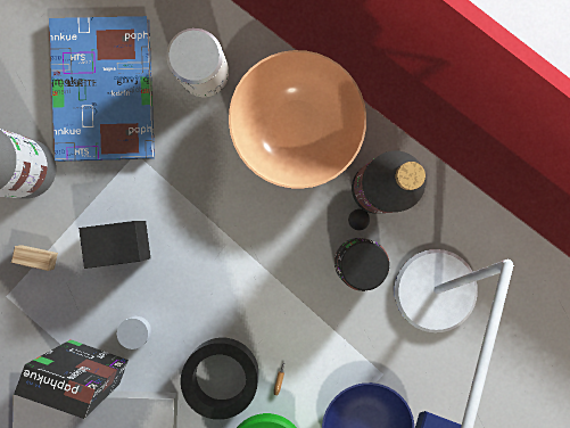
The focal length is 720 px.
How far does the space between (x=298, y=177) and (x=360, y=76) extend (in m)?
0.557

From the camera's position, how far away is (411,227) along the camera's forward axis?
3.527 ft

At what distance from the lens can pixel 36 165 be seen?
99.6cm

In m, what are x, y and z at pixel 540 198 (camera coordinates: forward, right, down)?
(1.413, 0.509, -0.031)

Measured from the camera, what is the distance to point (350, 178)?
107.6 cm

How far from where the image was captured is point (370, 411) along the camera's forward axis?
1.068m

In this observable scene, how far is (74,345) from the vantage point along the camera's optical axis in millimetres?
1049

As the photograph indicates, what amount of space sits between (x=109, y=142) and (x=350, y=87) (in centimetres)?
35.5

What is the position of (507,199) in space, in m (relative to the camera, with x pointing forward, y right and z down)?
(1.612, 0.504, -0.033)

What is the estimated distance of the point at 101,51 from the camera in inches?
41.71

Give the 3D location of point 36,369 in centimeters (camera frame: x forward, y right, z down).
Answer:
(88.7, -29.9, 18.8)

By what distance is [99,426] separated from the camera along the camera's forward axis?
40.74 inches

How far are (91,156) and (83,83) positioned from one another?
4.13 inches

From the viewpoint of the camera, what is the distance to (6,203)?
42.41 inches

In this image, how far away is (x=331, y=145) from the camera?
1.065 m
